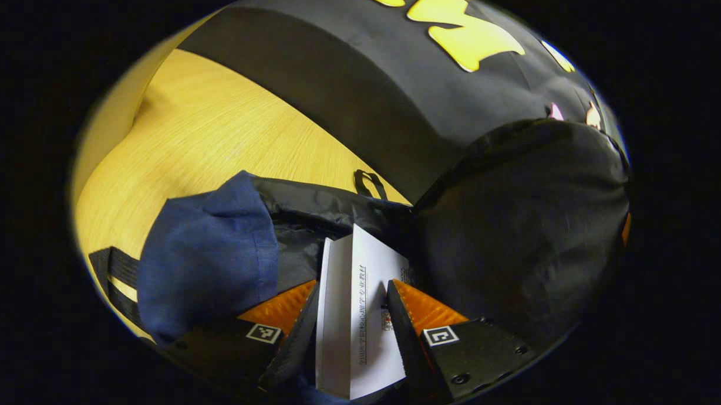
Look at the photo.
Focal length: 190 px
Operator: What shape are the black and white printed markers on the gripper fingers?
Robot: Roughly square
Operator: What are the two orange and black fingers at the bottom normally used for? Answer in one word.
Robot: Gripping
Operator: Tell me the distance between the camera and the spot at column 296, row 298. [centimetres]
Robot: It's roughly 10.5 centimetres from the lens.
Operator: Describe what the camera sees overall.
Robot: A gripper with orange and black fingers holds a white item with printed text along it, above or inside what looks like an open dark bag. Dark blue fabric lies to the left, and a light wood-grain surface is visible behind. A dark surface with yellow shapes on it is at the top.
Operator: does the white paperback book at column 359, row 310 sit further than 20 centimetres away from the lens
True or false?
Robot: false
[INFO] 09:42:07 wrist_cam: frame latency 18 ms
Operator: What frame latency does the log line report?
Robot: 18 ms
